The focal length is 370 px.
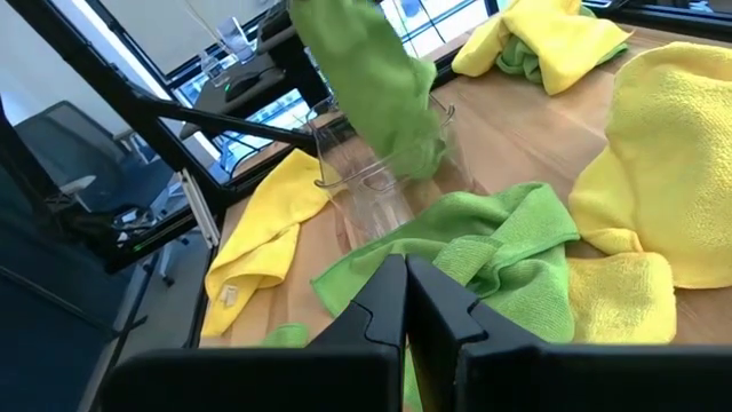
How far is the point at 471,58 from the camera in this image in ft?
1.97

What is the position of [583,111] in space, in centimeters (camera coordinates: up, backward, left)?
(11.7, -45.1, -25.8)

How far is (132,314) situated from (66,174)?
1.05 metres

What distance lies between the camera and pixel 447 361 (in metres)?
0.07

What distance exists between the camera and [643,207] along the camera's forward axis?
29.8 cm

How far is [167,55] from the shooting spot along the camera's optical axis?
3.14 m

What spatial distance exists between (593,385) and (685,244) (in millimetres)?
303

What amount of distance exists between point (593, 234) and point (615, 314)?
0.248ft

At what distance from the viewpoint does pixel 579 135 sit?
0.42 meters

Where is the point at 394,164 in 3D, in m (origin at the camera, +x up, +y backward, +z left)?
(0.044, -0.383, -0.022)

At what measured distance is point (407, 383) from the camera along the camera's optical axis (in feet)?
0.91

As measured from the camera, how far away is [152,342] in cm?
207.1

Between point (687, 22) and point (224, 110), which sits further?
point (224, 110)

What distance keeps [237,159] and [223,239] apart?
330mm

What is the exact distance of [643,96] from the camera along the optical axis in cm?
31.1

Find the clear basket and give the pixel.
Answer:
(366, 188)

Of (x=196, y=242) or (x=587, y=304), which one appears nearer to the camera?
(x=587, y=304)

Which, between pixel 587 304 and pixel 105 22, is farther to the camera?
pixel 105 22
